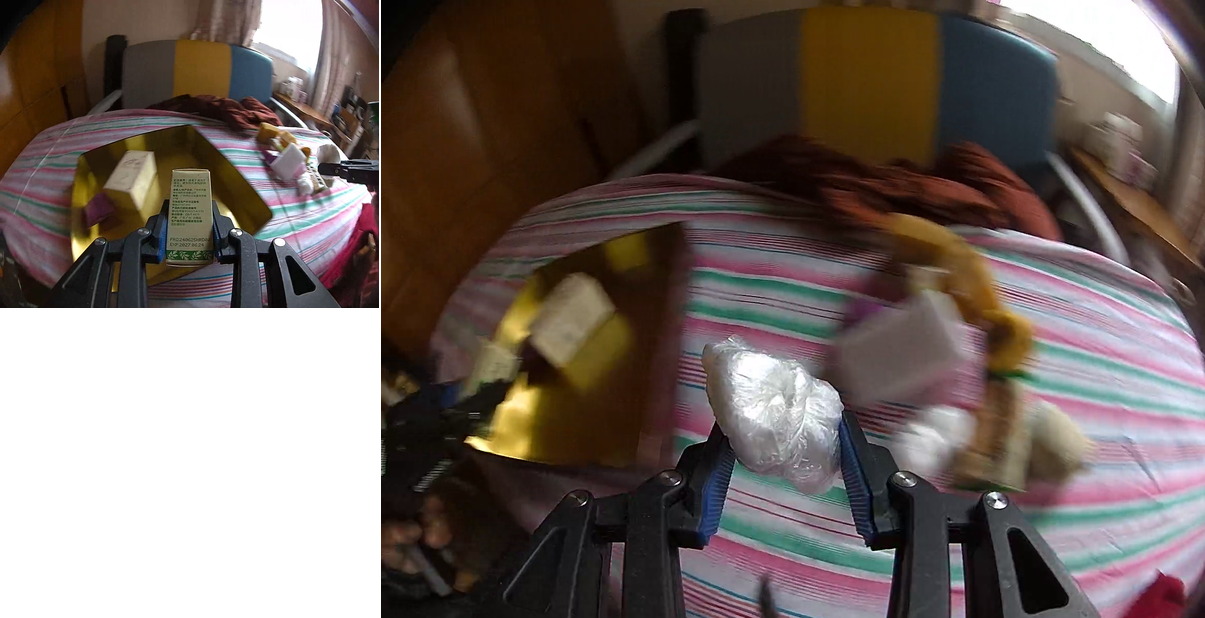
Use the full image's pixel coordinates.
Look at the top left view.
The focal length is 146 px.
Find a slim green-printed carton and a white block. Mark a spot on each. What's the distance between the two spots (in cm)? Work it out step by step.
Slim green-printed carton: at (189, 213), depth ≈ 9.7 cm
White block: at (287, 164), depth ≈ 28.8 cm
Gap across the image ≈ 23.6 cm
Depth gap = 28.8 − 9.7 = 19.1 cm
Total distance = √(gap across the image² + depth gap²) = √(23.6² + 19.1²) = 30.4 cm
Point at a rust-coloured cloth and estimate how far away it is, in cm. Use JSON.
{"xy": [225, 110], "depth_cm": 43.2}
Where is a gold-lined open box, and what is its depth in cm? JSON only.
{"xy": [235, 172], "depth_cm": 24.2}
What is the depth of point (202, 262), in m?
0.077
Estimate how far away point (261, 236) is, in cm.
20.0
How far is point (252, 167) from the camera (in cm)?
32.1
